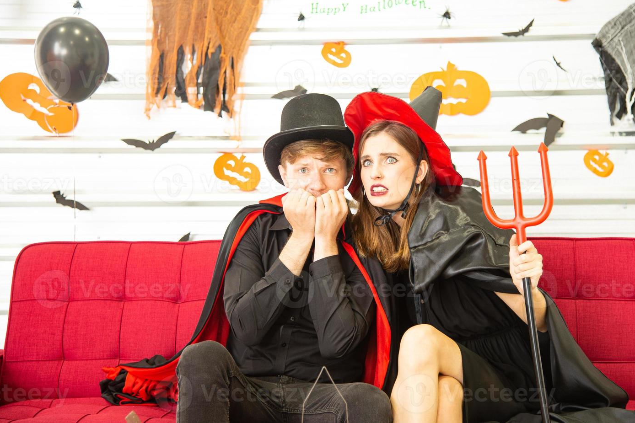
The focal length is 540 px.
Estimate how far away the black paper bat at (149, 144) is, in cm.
304.1
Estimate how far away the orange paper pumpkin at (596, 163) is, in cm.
290.4
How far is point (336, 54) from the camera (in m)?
3.045
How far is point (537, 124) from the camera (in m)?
2.939
